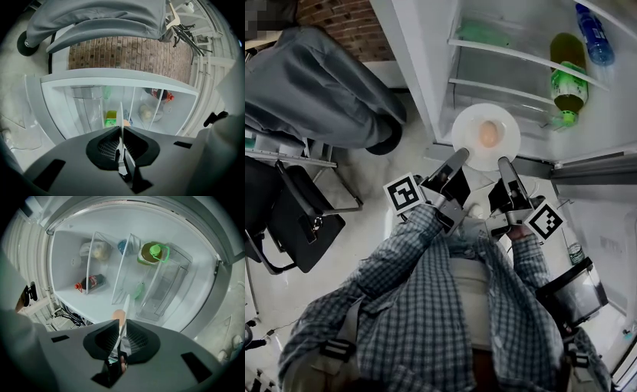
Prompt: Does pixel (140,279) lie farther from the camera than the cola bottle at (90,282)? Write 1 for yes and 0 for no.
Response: 1

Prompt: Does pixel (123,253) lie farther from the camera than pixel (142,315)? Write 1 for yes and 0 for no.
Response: 0

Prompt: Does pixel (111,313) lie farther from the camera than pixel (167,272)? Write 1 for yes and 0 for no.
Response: 1

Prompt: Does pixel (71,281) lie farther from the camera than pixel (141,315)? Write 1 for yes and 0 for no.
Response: 1

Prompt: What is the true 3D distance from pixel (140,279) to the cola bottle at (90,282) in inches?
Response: 16.7 inches.

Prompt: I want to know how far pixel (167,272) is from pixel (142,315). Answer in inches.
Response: 9.6 inches.

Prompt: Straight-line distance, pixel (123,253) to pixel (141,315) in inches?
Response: 13.1 inches.

